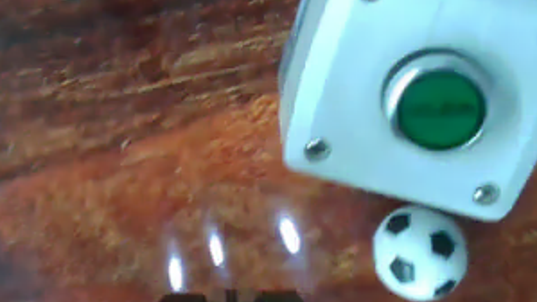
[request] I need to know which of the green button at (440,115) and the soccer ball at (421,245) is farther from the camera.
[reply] soccer ball
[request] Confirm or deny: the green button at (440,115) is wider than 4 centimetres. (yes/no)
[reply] No
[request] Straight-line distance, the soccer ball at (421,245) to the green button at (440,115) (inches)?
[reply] 3.7
